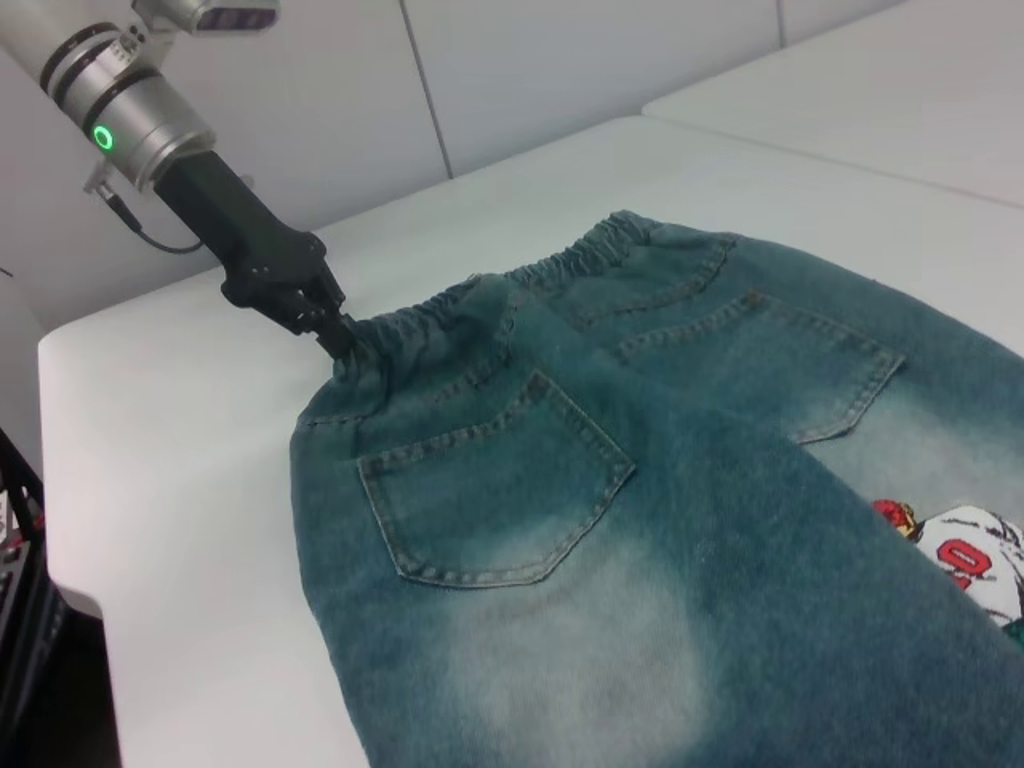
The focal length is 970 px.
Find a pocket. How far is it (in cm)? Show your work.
Position in the image: (485, 504)
Edge pixels: (389, 550), (609, 440)
Size in the image = √((609 − 389)² + (550 − 440)²) = 246 px
Real size ≈ 11.7 cm
Depth = focal length × real size / size in the image = 970 × 11.7 / 246 = 46.1 cm
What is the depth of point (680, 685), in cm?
33.6
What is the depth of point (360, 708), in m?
0.365
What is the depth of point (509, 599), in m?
0.399
